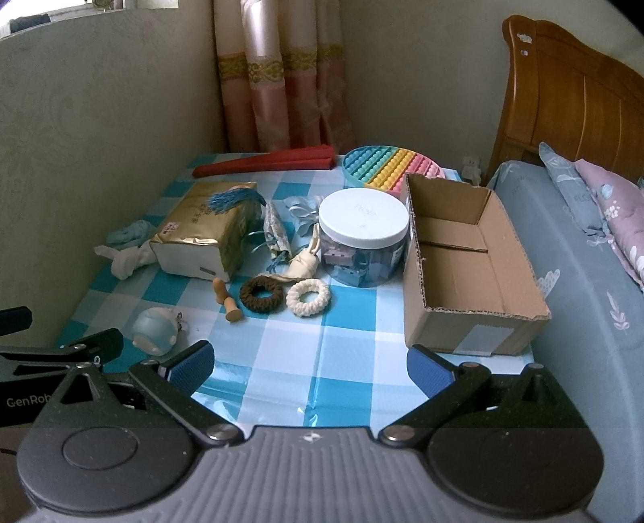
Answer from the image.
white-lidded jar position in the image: (363, 237)
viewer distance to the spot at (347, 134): 1.102 m
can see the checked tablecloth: yes
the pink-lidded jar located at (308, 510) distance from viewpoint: not found
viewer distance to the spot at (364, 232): 0.291 m
